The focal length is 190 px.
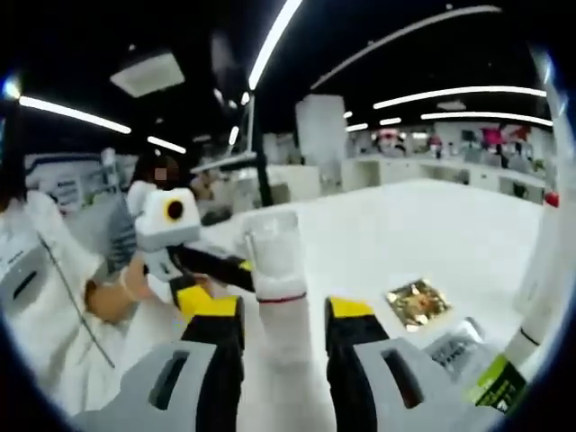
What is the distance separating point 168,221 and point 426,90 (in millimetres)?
5138

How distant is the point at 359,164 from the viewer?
3.27 m

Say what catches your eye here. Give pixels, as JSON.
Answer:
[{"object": "green-labelled tube", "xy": [499, 382]}, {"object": "tall white bottle", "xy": [544, 261]}]

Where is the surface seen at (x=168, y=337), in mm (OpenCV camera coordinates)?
(-133, 138, 152)

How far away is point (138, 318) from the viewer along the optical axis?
17.3 cm

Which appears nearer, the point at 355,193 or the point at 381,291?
the point at 381,291

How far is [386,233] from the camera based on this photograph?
334 millimetres

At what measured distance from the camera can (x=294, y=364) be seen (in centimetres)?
12.6

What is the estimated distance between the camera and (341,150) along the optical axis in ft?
14.09

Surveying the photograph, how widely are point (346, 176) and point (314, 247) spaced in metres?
3.55

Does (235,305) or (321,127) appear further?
(321,127)

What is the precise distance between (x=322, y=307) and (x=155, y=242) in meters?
0.20

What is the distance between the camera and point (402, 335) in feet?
0.41

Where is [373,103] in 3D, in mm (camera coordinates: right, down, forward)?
(2216, -2841, 3929)

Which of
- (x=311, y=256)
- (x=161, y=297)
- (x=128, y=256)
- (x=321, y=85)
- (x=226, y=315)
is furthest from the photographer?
(x=321, y=85)

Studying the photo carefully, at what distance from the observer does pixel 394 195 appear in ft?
1.93

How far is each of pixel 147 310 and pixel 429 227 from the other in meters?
0.52

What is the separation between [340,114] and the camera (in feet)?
13.55
